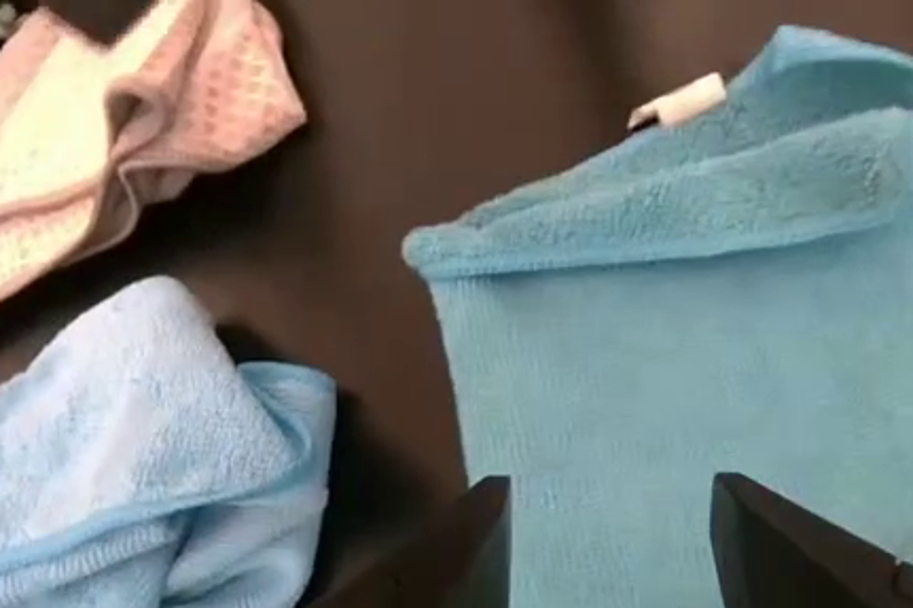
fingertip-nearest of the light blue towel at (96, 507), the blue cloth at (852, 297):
blue cloth
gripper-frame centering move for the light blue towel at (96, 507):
left 4.9 inches, down 1.4 inches
